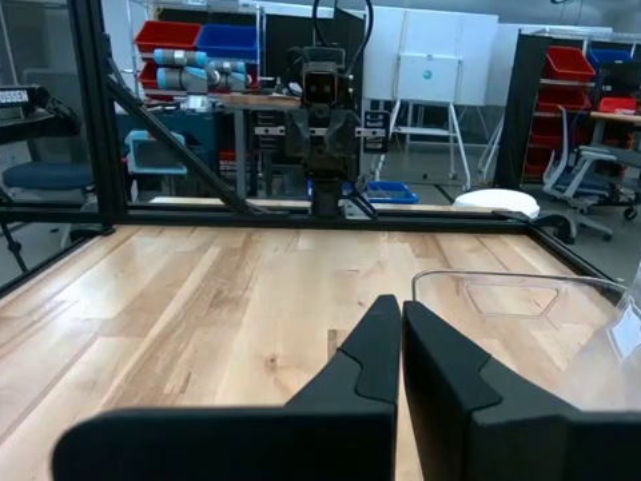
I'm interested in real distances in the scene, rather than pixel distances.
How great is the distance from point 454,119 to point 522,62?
0.834 meters

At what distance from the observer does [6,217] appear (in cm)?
75.8

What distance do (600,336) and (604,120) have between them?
3947 mm

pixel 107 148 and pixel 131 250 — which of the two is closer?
pixel 131 250

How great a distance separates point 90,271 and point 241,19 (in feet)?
11.854

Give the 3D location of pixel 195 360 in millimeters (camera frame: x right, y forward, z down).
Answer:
(-111, 400, 108)

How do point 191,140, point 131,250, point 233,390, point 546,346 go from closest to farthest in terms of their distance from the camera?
point 233,390
point 546,346
point 131,250
point 191,140

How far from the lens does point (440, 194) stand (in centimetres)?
390.1

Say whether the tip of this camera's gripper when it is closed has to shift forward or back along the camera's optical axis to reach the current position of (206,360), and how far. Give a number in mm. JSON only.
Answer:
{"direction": "forward", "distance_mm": 293}

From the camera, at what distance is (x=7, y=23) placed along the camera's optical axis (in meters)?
3.753

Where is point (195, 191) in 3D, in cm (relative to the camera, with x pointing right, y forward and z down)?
(-72.1, 260.6, -28.4)

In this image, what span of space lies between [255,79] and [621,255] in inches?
114.59

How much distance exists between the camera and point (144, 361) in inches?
15.68

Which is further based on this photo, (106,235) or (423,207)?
(423,207)

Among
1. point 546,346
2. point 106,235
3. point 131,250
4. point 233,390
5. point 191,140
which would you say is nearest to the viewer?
point 233,390

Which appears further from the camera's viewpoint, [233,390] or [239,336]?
[239,336]

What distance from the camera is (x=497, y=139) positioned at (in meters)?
4.288

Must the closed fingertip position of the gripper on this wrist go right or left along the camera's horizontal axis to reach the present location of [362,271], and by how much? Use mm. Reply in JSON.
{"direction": "right", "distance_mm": 37}

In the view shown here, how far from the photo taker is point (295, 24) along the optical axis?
3.568m

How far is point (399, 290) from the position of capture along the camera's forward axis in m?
0.534

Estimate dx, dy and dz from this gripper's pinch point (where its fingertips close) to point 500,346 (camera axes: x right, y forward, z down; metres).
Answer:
(0.160, 0.311, 0.088)

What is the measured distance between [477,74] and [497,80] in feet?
1.203

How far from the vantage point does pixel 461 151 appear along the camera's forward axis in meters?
4.562

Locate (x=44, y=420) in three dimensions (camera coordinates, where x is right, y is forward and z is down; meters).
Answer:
(-0.199, 0.331, 0.131)

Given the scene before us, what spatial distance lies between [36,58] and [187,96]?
228.9cm

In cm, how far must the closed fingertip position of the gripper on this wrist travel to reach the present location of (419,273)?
48.6

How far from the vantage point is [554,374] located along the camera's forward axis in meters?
0.375
